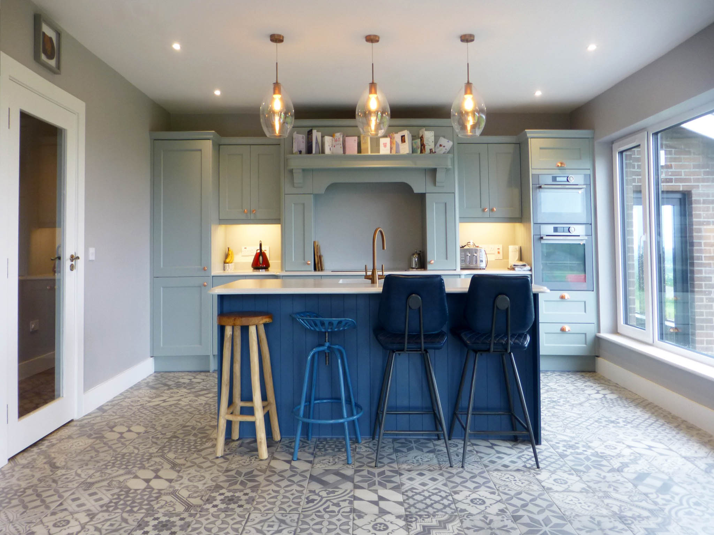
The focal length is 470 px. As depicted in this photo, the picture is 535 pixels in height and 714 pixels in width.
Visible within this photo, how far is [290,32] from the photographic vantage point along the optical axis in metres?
3.31

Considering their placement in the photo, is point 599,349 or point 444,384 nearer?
point 444,384

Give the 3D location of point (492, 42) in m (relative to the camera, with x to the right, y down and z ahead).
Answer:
(1.00, -1.66, 3.49)

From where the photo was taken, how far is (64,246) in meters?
3.25

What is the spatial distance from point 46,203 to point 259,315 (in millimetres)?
1633

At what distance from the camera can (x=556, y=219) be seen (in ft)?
15.6

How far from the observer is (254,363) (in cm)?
270

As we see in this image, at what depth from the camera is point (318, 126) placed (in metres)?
4.86

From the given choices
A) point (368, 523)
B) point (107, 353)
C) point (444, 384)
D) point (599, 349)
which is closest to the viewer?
point (368, 523)

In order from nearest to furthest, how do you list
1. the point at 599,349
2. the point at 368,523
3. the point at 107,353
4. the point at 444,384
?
the point at 368,523, the point at 444,384, the point at 107,353, the point at 599,349

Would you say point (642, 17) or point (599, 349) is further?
point (599, 349)

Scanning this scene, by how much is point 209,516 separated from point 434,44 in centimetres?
333

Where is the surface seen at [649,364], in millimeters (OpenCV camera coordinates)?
(2374, 789, 3844)

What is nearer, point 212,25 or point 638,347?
point 212,25

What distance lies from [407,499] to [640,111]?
143 inches

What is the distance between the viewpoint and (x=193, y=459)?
268 cm

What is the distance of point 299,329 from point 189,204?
2425 mm

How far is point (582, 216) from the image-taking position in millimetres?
4746

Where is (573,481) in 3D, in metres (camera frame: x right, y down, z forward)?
(1.10, 1.09, 2.40)

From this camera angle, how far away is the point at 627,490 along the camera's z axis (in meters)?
2.31

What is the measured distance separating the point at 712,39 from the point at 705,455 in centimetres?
268

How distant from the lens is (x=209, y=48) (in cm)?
356

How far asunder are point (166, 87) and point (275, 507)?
3.81m
